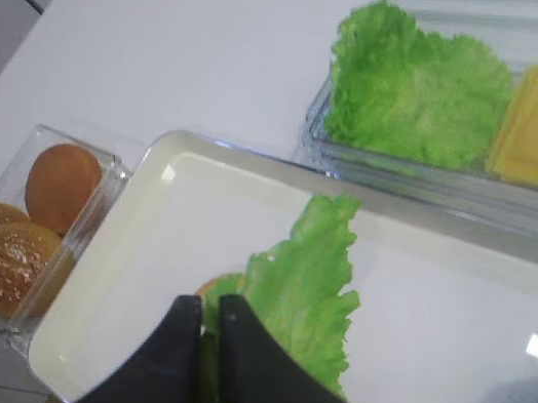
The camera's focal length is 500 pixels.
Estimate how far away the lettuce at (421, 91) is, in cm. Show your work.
True size ≈ 11.3 cm
Endpoints: (335, 62), (502, 118)
Apparent size = √((502 − 335)² + (118 − 62)²) = 176 px
Distance = focal length × true size ÷ apparent size = 500 × 11.3 ÷ 176 = 32.1 cm
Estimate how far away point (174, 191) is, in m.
0.468
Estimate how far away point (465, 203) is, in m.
0.308
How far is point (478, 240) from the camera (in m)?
0.325
